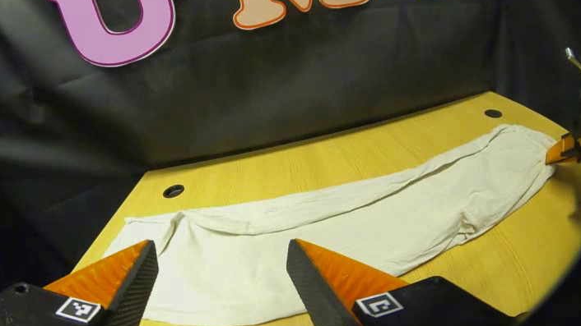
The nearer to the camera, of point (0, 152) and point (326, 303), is point (326, 303).
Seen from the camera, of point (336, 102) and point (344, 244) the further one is point (336, 102).
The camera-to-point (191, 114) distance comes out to 54.6 centimetres.
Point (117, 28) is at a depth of 37.8 centimetres.
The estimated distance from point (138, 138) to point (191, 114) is 15.2 centimetres.
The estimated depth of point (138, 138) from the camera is 54.8 centimetres.
